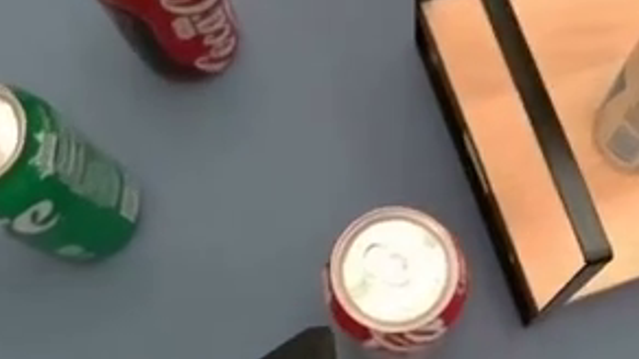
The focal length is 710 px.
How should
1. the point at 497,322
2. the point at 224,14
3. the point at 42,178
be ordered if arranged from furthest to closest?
the point at 224,14
the point at 497,322
the point at 42,178

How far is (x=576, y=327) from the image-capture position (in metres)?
0.392

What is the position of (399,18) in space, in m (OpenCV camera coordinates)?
(0.055, -0.107, 0.481)

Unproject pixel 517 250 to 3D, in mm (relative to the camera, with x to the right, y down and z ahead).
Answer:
(108, 39, 376)

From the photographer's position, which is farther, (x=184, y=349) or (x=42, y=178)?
(x=184, y=349)

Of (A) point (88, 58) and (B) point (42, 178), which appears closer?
(B) point (42, 178)

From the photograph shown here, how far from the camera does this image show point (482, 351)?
39.4 cm

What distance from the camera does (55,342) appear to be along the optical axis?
1.413ft

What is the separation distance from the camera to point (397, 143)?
449 millimetres

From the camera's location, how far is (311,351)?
0.304 ft

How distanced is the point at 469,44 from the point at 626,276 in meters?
0.165

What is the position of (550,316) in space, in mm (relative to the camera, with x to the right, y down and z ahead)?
(135, 80, 396)

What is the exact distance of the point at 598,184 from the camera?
38.7cm

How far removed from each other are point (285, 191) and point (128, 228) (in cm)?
9.2

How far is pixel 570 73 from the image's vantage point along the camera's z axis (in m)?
0.412

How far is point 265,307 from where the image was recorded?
16.45 inches

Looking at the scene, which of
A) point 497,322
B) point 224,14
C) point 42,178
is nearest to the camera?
point 42,178

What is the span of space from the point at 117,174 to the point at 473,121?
202 mm

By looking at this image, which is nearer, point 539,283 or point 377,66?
point 539,283

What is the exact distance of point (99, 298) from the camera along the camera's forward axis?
0.437 metres

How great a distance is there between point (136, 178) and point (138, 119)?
0.039m

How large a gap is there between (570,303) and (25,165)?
0.290 meters

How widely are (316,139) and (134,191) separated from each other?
0.364 ft
